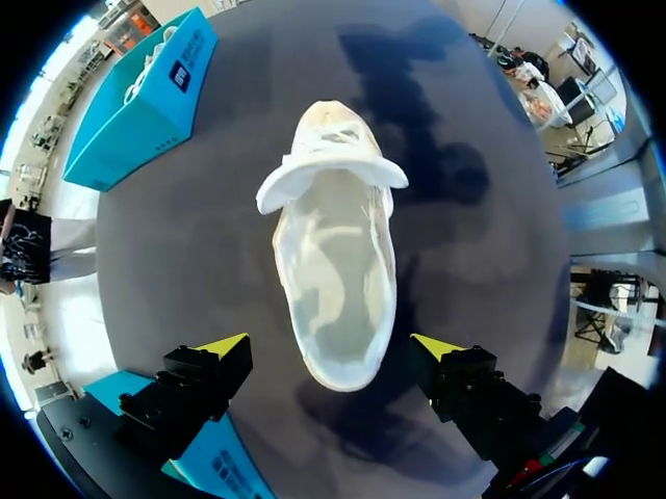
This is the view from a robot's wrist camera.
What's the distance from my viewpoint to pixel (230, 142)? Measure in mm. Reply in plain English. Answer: From the viewpoint of this photo, pixel (230, 142) is 266 mm away.
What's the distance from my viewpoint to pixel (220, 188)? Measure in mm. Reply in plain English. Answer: From the viewpoint of this photo, pixel (220, 188) is 264 mm away.
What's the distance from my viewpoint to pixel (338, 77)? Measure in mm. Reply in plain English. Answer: From the viewpoint of this photo, pixel (338, 77) is 262 mm away.
